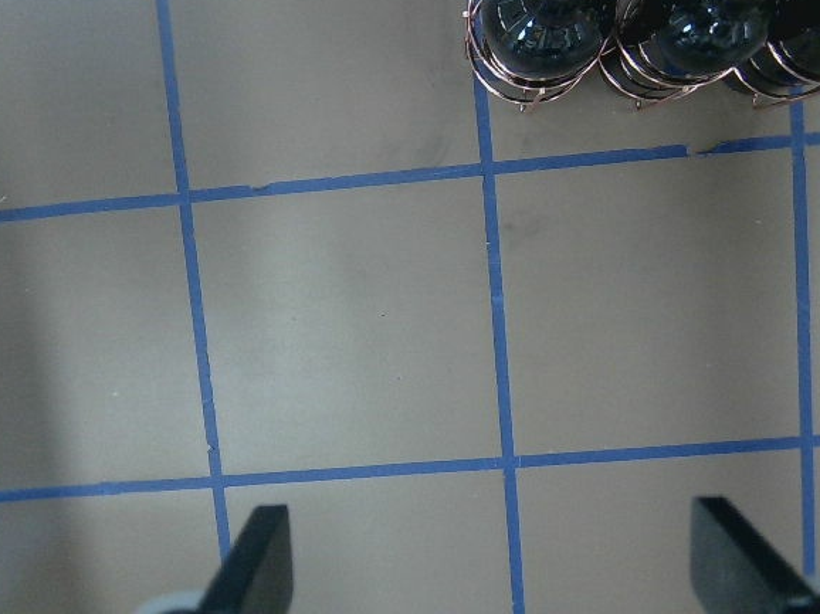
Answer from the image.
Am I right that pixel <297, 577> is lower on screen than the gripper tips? Yes.
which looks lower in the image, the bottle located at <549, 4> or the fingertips In the image, the fingertips appear lower than the bottle located at <549, 4>.
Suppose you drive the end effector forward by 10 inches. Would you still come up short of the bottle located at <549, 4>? No
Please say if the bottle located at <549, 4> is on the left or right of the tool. That's right.
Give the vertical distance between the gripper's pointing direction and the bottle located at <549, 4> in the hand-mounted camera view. Approximately 7.0 inches up.
